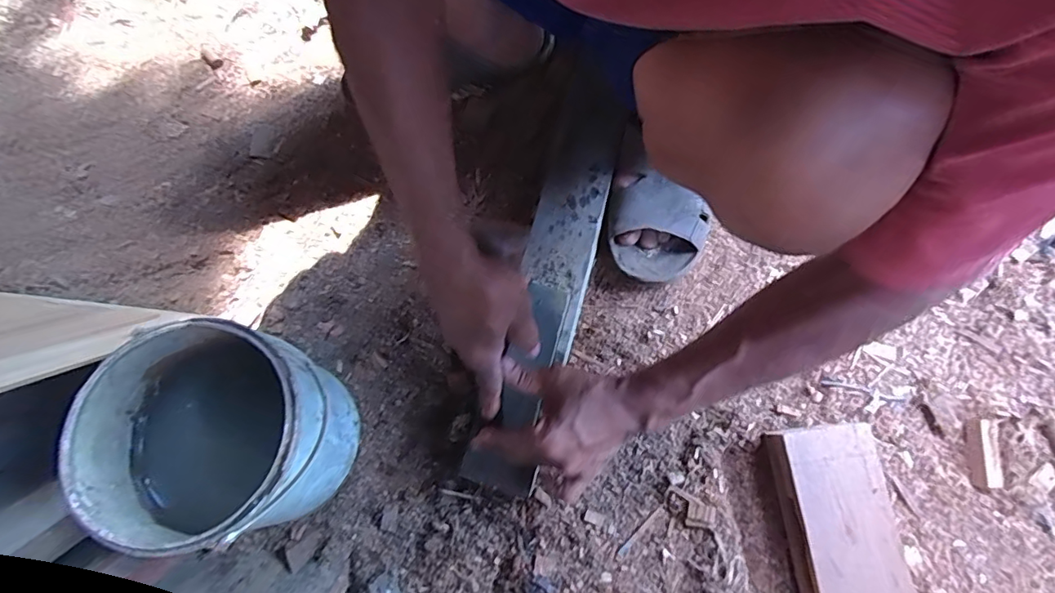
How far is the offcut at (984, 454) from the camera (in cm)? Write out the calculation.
Edge pixels: (979, 418), (988, 490)
True size ≈ 7.9 cm
Apparent size = √((988 − 979)² + (490 − 418)²) = 73 px
Focal length ≈ 510 px
Depth = focal length × true size ÷ apparent size = 510 × 7.9 ÷ 73 = 55.2 cm
